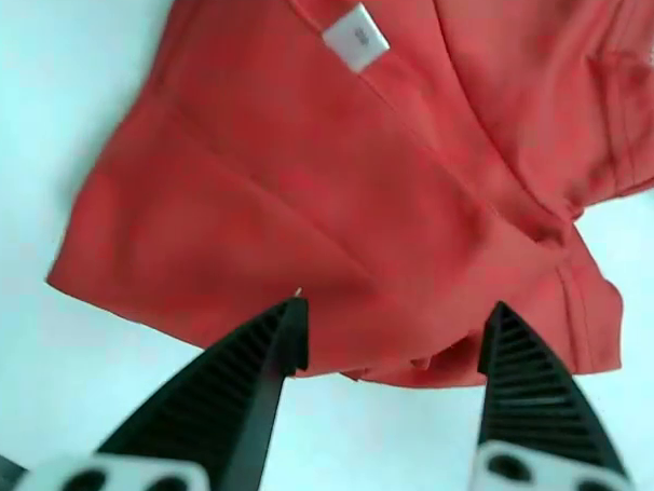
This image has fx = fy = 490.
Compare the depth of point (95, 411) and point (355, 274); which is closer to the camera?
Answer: Point (355, 274)
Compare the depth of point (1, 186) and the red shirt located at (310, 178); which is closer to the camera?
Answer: The red shirt located at (310, 178)
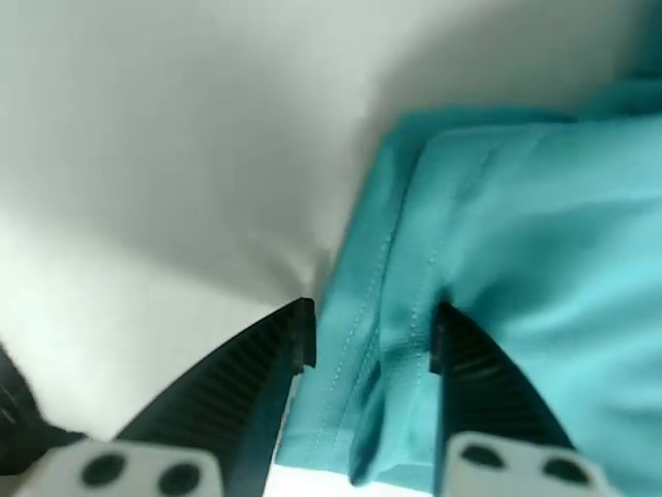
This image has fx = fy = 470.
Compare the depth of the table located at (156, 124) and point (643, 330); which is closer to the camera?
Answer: The table located at (156, 124)
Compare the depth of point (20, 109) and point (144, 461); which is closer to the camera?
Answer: Point (144, 461)
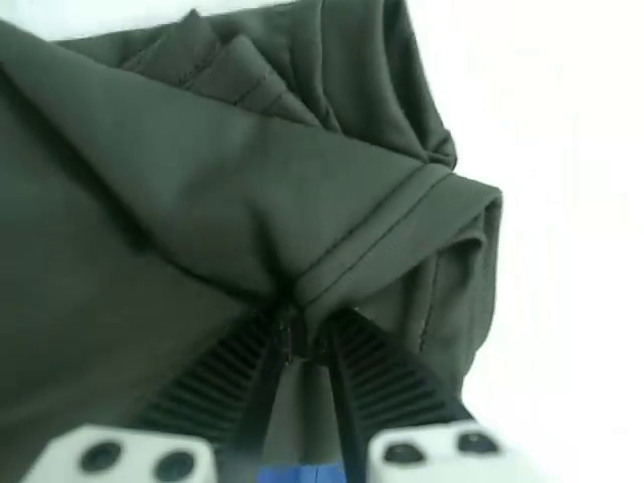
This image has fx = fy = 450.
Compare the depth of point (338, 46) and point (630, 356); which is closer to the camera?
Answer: Point (338, 46)
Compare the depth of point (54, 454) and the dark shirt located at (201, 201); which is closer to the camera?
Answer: Point (54, 454)
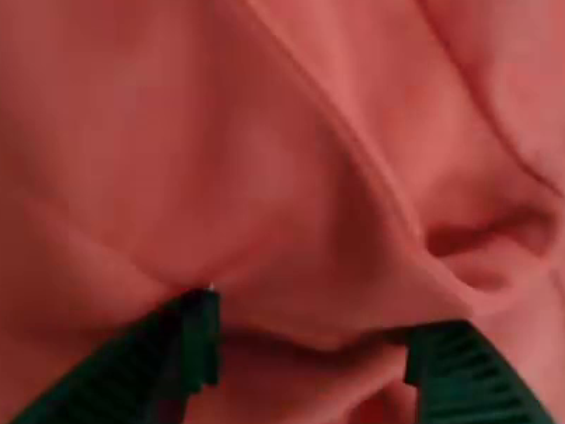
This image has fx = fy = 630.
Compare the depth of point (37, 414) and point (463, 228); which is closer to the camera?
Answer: Point (37, 414)
